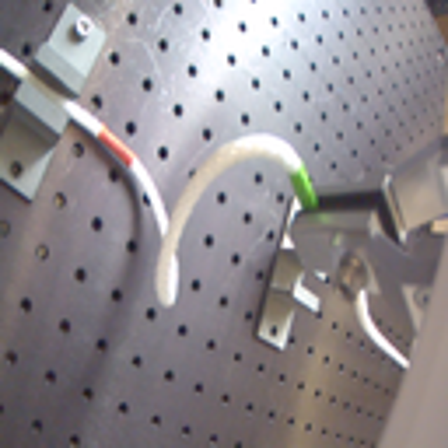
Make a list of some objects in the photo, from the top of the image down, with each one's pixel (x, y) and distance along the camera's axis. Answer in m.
gray metal clamp block: [75, 43]; 0.192 m
white cable: [75, 110]; 0.192 m
metal bracket: [36, 120]; 0.171 m
gray metal clamp block: [33, 127]; 0.177 m
metal bracket: [285, 292]; 0.266 m

